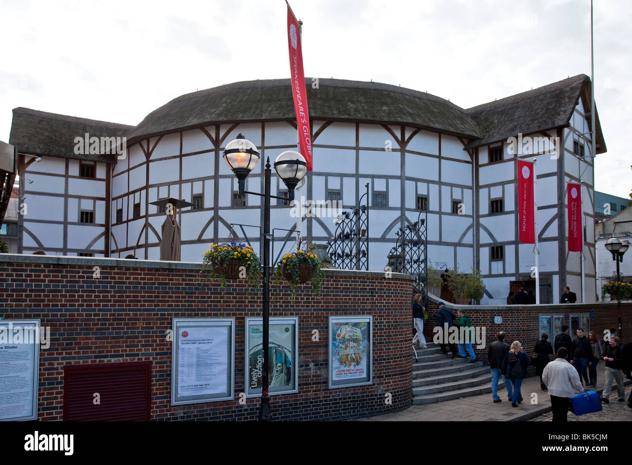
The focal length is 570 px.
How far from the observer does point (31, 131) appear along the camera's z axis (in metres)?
29.0

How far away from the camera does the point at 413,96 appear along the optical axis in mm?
28641

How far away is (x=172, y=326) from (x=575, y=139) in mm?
23615

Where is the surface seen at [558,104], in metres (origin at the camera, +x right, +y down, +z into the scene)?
(11.15, -5.89, 26.34)

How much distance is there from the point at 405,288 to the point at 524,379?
23.3 ft

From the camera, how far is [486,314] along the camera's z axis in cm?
1803

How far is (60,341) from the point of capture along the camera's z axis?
8.31 metres

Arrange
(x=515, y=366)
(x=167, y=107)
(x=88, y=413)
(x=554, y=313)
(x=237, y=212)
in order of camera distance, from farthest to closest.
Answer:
1. (x=167, y=107)
2. (x=237, y=212)
3. (x=554, y=313)
4. (x=515, y=366)
5. (x=88, y=413)

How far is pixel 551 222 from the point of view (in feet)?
83.7

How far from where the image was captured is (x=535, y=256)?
23969 millimetres

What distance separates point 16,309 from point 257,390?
425cm

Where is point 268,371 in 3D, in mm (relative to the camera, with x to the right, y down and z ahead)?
(-846, 2489, 10211)

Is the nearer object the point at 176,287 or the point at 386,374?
the point at 176,287

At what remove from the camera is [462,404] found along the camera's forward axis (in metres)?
13.1

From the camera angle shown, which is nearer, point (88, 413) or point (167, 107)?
point (88, 413)

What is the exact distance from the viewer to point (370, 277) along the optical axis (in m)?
12.2

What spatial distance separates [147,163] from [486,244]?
1673 centimetres

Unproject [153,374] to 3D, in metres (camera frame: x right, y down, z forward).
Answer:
(-2.58, 2.27, 9.12)

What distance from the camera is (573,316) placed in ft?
67.6

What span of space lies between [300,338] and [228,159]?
12.7 ft

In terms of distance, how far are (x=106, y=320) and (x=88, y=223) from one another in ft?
73.2

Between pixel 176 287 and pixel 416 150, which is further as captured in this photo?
pixel 416 150
